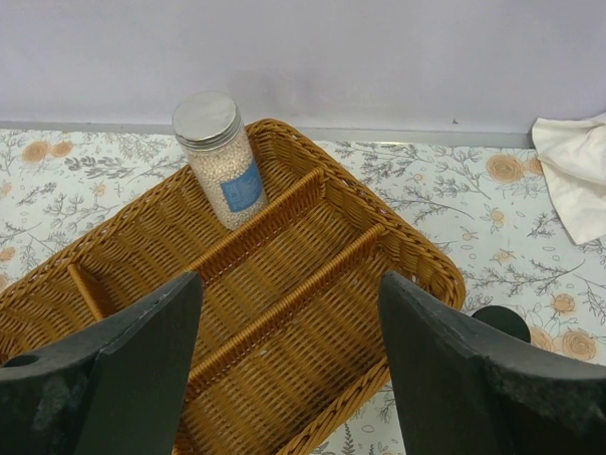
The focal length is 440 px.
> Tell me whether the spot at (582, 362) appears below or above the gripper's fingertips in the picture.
below
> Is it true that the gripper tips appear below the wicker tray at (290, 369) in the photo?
no
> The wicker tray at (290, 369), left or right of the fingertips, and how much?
0.1 cm right
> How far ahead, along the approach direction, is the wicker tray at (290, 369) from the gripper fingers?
approx. 7.6 cm
